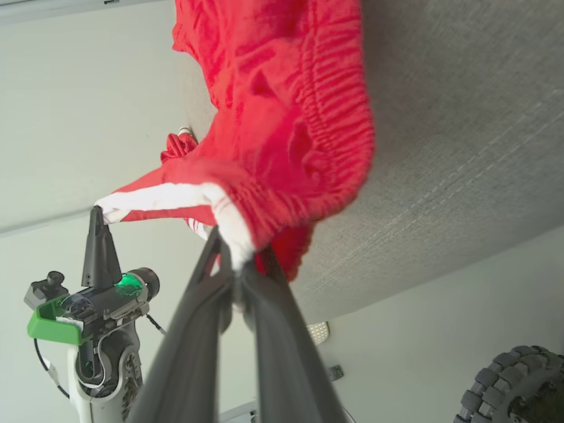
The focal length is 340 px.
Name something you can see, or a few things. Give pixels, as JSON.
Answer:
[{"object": "gathered elastic waistband", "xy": [335, 103]}]

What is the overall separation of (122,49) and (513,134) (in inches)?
34.09

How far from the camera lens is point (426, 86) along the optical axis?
15.6 centimetres

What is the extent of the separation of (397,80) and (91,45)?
81.4cm

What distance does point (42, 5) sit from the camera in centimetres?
61.0

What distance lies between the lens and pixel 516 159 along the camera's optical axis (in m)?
0.160

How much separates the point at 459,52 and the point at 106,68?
0.877 m

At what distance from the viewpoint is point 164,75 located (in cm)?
87.5

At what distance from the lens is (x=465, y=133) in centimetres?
16.0

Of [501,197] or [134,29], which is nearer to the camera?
[501,197]

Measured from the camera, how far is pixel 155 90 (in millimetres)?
893

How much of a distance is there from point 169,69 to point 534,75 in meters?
0.897

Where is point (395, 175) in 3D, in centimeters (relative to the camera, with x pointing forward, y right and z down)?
(20.5, 6.3, -2.0)

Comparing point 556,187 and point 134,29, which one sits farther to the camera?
point 134,29

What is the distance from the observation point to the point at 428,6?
0.438 feet

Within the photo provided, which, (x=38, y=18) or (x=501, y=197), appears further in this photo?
(x=38, y=18)

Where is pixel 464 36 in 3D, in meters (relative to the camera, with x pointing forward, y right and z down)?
(0.132, 0.066, -0.064)

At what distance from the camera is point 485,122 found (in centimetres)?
15.1
